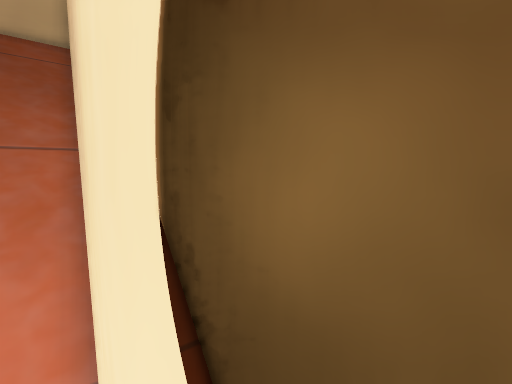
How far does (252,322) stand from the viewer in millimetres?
233

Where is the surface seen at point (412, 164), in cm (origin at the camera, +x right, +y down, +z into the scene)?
(7.2, -1.3, 11.4)

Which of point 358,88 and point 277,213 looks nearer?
point 358,88

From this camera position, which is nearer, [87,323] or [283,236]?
[283,236]

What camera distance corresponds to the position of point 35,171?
17.88 inches

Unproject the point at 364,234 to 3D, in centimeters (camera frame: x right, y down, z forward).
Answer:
(5.9, 2.3, 13.5)

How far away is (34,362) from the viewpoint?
27.4cm

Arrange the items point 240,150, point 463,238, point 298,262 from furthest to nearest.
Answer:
point 240,150
point 298,262
point 463,238

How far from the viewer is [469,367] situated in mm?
101

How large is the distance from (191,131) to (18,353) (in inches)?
12.51

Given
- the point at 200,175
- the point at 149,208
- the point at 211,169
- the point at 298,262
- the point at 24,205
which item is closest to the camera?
the point at 149,208

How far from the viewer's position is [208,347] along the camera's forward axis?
0.32 m

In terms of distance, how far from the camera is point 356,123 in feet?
0.44

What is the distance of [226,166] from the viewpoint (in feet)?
0.84

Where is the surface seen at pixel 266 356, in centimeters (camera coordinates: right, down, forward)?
(0.9, 14.4, 21.7)

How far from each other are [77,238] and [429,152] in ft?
1.53

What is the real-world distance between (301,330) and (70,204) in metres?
0.44

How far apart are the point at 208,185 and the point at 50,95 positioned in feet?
2.07

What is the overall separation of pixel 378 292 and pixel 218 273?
19.3 centimetres

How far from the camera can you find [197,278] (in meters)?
0.34

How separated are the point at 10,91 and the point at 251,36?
705 mm

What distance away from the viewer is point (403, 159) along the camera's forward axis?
117mm

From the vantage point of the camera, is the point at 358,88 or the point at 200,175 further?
the point at 200,175
